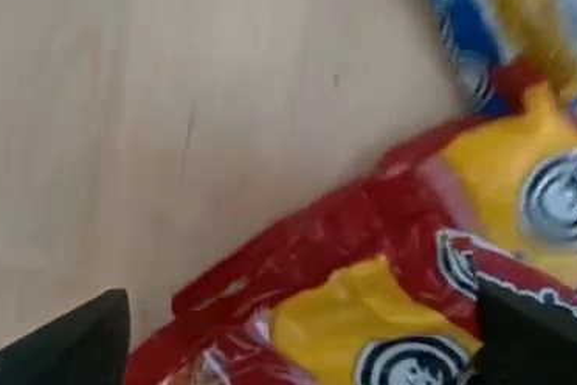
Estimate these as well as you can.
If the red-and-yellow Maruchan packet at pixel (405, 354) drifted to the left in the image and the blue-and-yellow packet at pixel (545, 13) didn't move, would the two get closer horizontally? No
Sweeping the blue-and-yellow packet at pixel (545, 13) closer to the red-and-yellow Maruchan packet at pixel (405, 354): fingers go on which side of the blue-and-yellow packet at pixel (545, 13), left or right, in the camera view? Right
